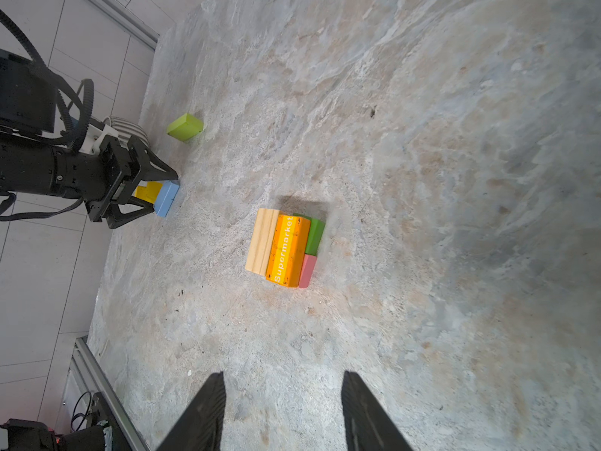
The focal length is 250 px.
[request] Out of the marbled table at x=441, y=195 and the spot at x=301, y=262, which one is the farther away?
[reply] the spot at x=301, y=262
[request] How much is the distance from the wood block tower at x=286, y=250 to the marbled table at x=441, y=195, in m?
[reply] 0.125 meters
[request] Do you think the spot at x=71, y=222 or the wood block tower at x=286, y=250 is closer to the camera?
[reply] the wood block tower at x=286, y=250
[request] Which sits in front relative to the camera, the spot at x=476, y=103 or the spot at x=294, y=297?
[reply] the spot at x=476, y=103
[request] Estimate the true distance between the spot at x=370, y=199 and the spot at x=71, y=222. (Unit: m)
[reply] 0.690 meters
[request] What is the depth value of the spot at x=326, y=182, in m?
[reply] 0.249 meters
